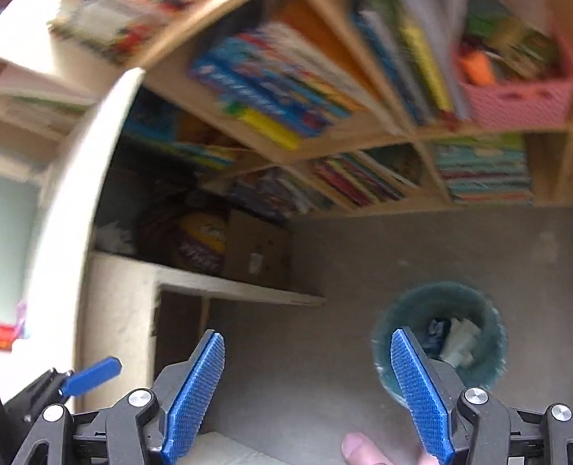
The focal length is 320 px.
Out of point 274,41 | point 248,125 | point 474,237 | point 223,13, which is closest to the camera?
point 223,13

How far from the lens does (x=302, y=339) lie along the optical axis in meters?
0.98

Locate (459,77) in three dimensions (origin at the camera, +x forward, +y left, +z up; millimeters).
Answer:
(356, -235, 223)

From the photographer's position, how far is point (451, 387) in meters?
0.07

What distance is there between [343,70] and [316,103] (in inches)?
7.57

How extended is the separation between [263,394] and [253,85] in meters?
0.96

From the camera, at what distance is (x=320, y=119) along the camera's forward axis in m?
0.61

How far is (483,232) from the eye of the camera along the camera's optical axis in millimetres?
727

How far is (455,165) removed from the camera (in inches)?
23.95

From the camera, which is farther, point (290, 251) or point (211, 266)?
point (290, 251)

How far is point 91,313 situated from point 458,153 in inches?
29.45

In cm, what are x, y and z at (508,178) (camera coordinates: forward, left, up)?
(58.6, -50.1, 13.3)

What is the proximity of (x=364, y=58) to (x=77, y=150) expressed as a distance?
471 millimetres

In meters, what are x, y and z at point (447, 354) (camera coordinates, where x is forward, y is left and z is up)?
(0.623, -0.370, -0.279)

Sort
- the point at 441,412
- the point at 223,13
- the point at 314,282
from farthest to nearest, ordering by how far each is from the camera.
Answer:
the point at 314,282 → the point at 223,13 → the point at 441,412

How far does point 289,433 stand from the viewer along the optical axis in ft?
2.95

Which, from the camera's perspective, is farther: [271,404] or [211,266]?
[271,404]

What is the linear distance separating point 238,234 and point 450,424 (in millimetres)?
842

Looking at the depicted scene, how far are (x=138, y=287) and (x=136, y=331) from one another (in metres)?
0.07

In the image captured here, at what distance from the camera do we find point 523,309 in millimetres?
609

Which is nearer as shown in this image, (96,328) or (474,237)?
(96,328)

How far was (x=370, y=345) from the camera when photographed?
0.84 meters

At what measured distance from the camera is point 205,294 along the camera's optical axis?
68.3 centimetres
